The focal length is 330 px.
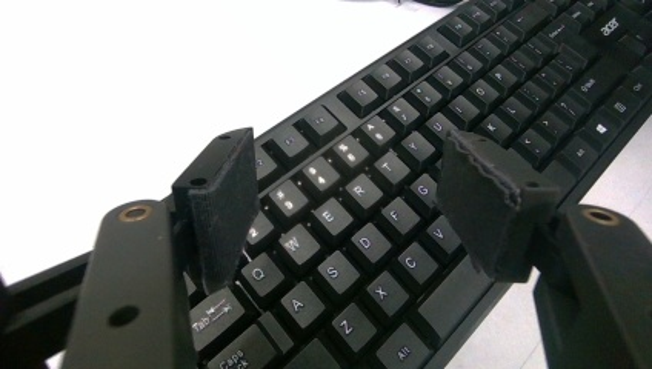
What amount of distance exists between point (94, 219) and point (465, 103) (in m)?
0.194

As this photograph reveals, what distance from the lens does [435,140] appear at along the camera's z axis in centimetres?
16.8

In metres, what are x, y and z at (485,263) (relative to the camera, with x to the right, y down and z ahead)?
(0.041, 0.021, 0.086)

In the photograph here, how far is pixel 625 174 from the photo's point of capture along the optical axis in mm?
194

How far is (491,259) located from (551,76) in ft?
0.540

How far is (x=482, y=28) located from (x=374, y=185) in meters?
0.135

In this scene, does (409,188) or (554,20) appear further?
(554,20)

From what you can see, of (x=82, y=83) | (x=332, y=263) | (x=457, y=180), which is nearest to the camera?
(x=457, y=180)

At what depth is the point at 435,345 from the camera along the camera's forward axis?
0.131 m

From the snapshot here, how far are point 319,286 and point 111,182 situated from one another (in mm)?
115

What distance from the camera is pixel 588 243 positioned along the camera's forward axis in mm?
63

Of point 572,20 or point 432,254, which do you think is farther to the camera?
point 572,20

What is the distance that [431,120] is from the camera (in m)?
0.171

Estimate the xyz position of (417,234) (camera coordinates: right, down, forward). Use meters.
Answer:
(0.041, 0.022, 0.149)

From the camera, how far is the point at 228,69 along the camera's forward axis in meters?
0.201

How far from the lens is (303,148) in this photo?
0.513 ft

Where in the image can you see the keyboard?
(429, 154)

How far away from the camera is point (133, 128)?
0.177 m
